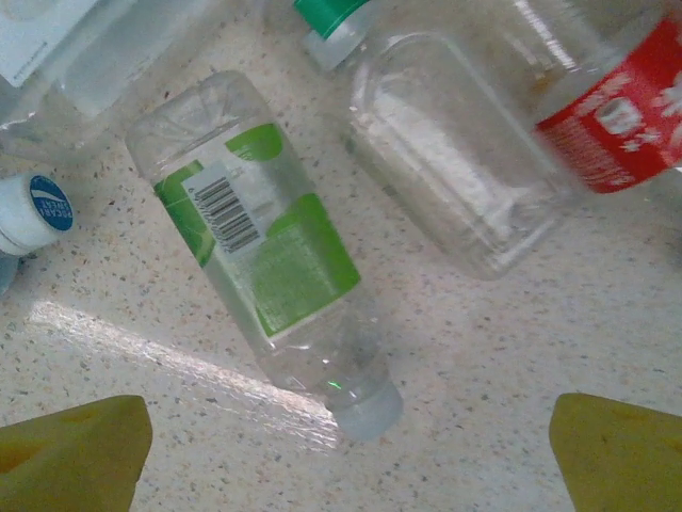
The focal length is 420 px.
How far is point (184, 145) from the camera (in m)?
0.15
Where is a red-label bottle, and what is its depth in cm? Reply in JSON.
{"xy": [618, 107], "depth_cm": 15.8}
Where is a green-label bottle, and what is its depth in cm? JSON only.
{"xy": [272, 245], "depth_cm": 15.6}
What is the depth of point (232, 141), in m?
0.15
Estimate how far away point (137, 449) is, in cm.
8.8
